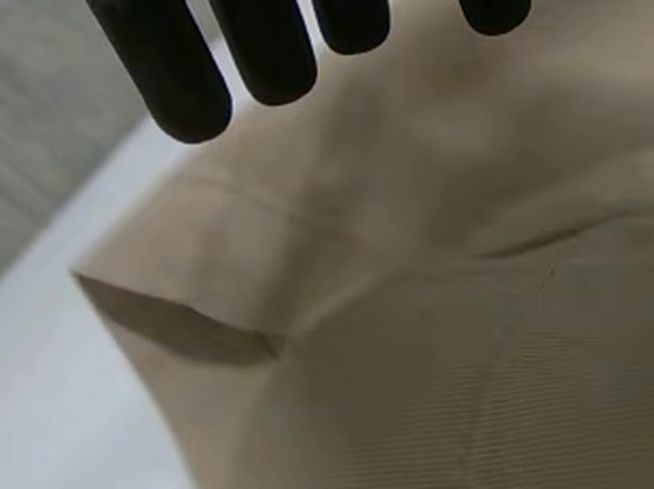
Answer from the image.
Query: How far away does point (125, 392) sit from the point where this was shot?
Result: Approximately 281 mm.
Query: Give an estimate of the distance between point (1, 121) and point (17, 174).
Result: Approximately 33 mm.
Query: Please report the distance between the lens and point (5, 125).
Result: Approximately 532 mm.
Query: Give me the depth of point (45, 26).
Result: Approximately 546 mm.
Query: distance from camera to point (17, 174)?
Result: Approximately 537 mm.
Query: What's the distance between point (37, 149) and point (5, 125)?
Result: Approximately 22 mm.
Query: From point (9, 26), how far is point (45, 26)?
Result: Approximately 21 mm.
